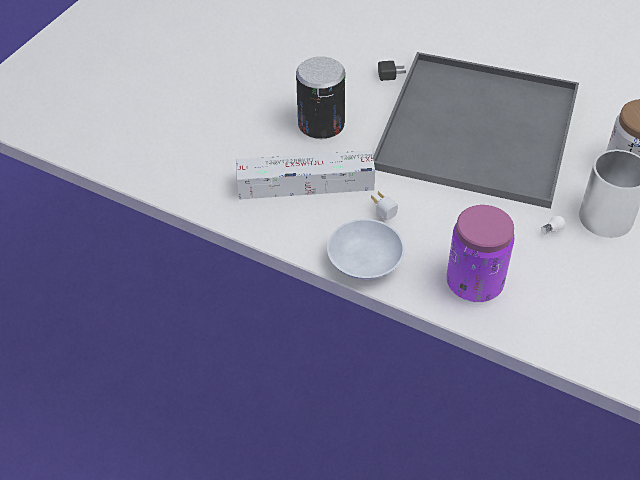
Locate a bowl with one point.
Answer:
[365,249]

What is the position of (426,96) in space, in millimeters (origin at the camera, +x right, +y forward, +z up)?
(174, 1491, 234)

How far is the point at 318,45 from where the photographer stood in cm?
158.8

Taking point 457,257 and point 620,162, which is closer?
point 457,257

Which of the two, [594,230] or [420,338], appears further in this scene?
[420,338]

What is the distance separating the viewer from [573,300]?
1218 mm

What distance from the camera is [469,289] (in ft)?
3.921

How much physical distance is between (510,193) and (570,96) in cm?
26.2

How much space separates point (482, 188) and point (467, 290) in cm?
20.6

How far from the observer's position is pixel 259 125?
1.454m

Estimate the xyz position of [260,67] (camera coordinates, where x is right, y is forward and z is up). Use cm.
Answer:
(-10.1, 155.0, 29.3)

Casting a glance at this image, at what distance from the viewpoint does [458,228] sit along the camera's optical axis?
115.1 cm

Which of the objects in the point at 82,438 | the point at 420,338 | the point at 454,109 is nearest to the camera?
the point at 454,109

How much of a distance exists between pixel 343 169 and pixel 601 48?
1.841 feet

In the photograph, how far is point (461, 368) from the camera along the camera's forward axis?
214.6 centimetres

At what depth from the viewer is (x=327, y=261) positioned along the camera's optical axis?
4.160 ft

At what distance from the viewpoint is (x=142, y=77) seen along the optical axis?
153.6 centimetres

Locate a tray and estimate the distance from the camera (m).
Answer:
(479,129), 1.437 m

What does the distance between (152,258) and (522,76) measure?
3.949 ft
